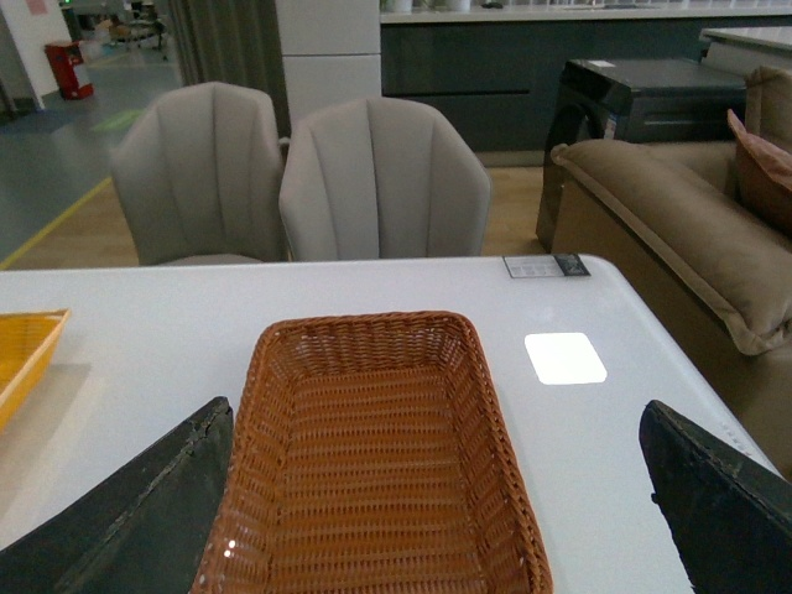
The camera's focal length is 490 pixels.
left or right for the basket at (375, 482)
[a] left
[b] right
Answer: a
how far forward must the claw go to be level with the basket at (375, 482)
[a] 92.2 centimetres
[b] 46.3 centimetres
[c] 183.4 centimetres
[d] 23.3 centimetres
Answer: d
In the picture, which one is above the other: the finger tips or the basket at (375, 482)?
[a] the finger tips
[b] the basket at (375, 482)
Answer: a
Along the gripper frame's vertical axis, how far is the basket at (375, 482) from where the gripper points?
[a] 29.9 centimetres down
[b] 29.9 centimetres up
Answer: a
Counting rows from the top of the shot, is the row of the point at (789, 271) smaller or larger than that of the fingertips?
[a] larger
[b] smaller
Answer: b
